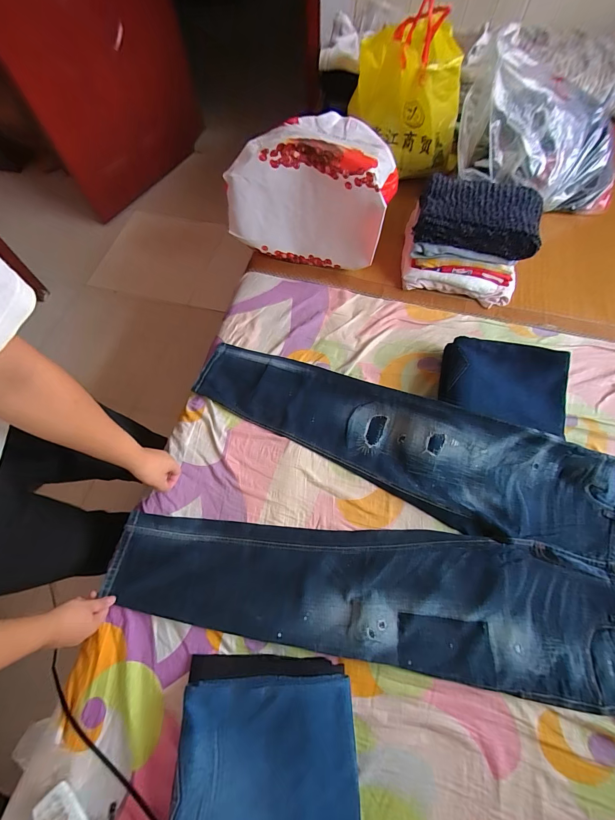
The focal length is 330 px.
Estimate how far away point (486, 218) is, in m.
0.808
